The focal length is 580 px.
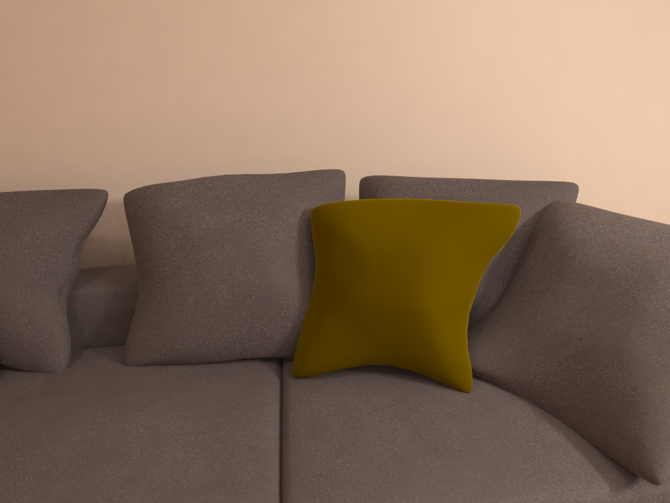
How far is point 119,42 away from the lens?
7.32ft

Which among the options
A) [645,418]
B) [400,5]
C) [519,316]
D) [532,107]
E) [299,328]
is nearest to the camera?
[645,418]

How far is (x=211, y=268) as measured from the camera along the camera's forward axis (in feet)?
5.97

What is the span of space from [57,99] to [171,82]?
1.46ft

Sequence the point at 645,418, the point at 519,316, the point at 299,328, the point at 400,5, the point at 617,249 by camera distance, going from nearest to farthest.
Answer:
the point at 645,418 < the point at 617,249 < the point at 519,316 < the point at 299,328 < the point at 400,5

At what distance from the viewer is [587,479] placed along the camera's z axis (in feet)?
4.25

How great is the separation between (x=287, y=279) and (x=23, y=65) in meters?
1.38

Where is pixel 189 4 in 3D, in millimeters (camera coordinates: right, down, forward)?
(-554, -940, 2208)

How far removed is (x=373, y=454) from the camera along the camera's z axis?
4.60 ft

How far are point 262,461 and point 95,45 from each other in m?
1.70

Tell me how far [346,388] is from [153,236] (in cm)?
80

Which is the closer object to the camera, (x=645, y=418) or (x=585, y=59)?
(x=645, y=418)

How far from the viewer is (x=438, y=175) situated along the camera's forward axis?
8.21ft

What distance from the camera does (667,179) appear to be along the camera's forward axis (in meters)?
2.60

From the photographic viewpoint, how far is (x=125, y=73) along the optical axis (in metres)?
2.27

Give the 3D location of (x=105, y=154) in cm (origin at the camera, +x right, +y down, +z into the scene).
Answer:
(-93, -39, 236)

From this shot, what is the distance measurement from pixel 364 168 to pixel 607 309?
1.27 meters

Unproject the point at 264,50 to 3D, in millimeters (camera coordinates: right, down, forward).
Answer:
(-277, -792, 2283)

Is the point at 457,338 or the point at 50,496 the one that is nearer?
the point at 50,496

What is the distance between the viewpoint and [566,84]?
2.43 m

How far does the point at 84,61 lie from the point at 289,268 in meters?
1.21

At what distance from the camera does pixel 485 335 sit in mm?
1675

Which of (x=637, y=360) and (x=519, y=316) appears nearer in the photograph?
(x=637, y=360)
